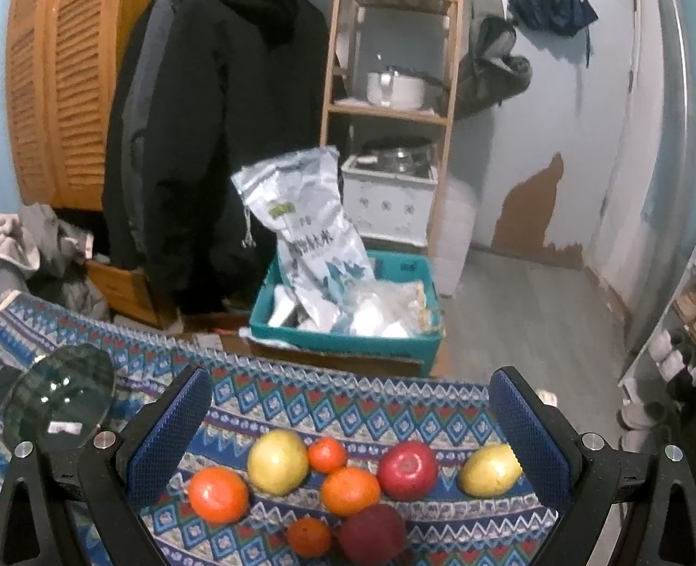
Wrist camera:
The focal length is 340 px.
What distance separates the spot at pixel (531, 184) from the camera?

1400 mm

please estimate depth for the spot at pixel (540, 229)

1511 mm

Which sits closer to the camera, the spot at pixel (587, 50) or the spot at pixel (306, 317), in this frame?

the spot at pixel (306, 317)

Between the spot at pixel (547, 109) and the spot at pixel (250, 441), which is at greater depth?

the spot at pixel (547, 109)

From the camera's point of view, is the spot at pixel (419, 403) more than 700 mm away? True or false?

false

Please compute the straight-line distance between the spot at pixel (547, 109) and the spot at pixel (540, 229).

615 mm

